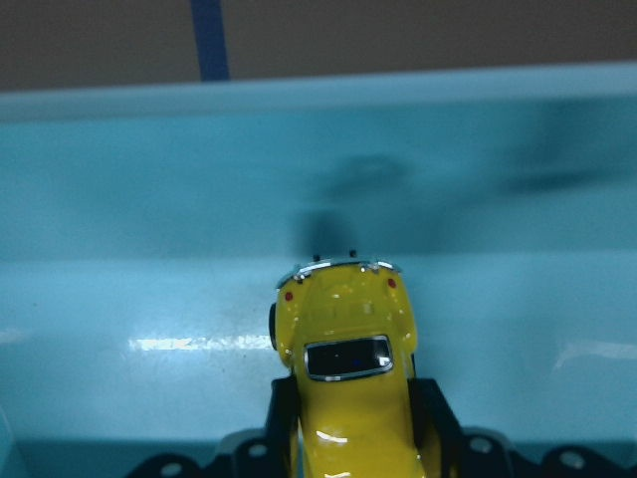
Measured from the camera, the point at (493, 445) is 4.4 in away.
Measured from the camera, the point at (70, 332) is 8.0 in away.
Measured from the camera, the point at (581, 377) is 7.8 in away.
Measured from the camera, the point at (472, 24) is 6.0 in away.
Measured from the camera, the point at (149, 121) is 6.5 in away.
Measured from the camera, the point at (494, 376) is 7.8 in away.
